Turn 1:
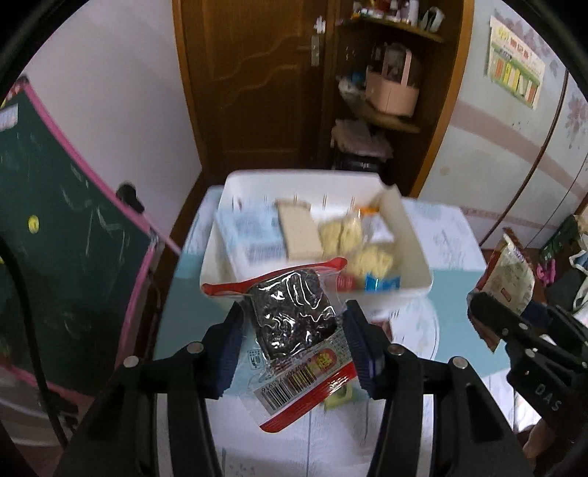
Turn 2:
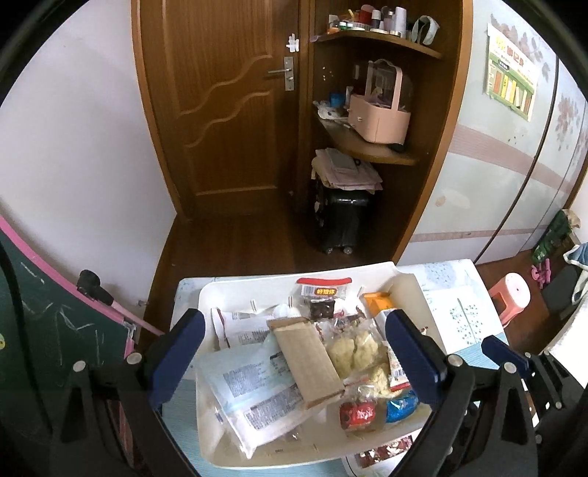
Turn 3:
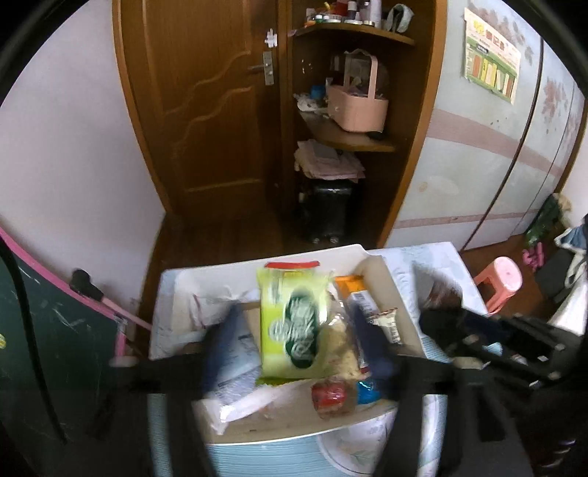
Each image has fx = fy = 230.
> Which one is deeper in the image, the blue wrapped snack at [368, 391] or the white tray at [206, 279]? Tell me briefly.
The white tray, I'd say.
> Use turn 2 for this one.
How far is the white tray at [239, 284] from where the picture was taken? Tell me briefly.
12.0 inches, roughly.
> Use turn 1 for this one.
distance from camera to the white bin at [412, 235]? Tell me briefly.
12.9 inches or so.
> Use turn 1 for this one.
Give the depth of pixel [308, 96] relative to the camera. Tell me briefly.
It's roughly 44.9 inches from the lens.
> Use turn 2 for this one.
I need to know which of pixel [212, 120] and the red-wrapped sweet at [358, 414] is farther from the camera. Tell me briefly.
Pixel [212, 120], by depth.
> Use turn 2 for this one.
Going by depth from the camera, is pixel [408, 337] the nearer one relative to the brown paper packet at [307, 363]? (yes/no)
yes
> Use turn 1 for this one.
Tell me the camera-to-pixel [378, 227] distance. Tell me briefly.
Depth: 14.9 inches.
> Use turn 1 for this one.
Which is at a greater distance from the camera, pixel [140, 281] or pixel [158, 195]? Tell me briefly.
It's pixel [158, 195].
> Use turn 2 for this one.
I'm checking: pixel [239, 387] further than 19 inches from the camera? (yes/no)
no
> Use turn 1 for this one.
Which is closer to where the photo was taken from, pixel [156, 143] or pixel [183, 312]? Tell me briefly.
Pixel [183, 312] sits closer.
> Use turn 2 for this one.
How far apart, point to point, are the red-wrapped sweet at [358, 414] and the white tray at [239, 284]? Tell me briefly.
That's roughly 9.5 inches.
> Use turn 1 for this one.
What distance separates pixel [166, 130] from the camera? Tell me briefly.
Maybe 38.7 inches.
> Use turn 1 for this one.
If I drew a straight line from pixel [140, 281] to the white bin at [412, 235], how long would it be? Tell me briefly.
Just about 25.0 inches.
